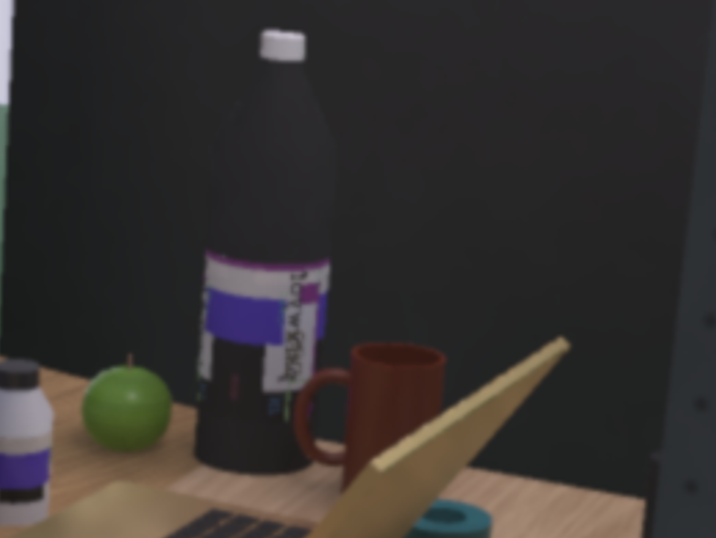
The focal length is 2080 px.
point [119, 391] camera depth: 150 cm
camera-to-point [432, 355] distance: 147 cm
depth reading for point [497, 435]: 192 cm
point [618, 138] depth: 181 cm
depth to point [393, 393]: 142 cm
point [451, 443] depth value: 116 cm
